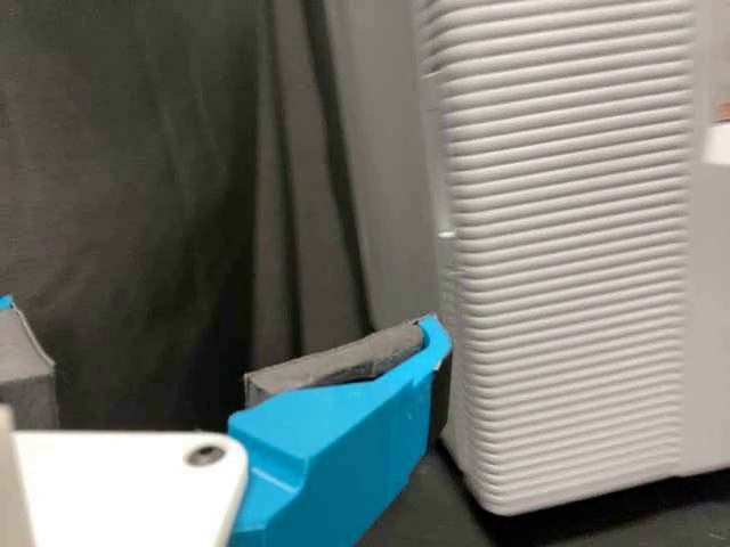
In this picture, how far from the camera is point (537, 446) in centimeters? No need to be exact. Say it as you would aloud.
thirty centimetres
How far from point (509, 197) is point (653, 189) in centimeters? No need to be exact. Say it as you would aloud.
eight centimetres
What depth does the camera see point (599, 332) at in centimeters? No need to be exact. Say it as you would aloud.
twenty-nine centimetres
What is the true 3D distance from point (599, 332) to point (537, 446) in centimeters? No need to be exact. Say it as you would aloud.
eight centimetres
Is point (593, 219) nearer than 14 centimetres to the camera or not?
no
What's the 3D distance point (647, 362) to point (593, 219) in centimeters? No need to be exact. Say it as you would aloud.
ten centimetres
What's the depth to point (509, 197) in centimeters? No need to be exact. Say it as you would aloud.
twenty-six centimetres
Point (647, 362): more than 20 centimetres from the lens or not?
yes
